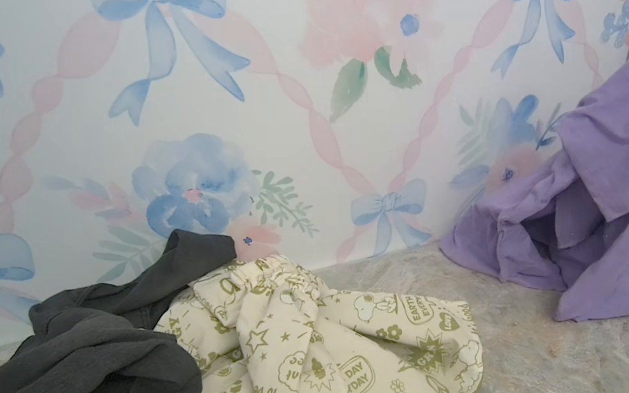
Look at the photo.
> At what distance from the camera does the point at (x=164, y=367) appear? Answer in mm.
About 355 mm
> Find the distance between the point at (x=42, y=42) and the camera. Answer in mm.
About 523 mm
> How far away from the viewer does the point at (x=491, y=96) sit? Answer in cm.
About 71.1 cm
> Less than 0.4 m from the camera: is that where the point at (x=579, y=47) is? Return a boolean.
False
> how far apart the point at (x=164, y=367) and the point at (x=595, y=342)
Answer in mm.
About 499 mm
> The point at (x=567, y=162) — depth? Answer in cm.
About 53.0 cm
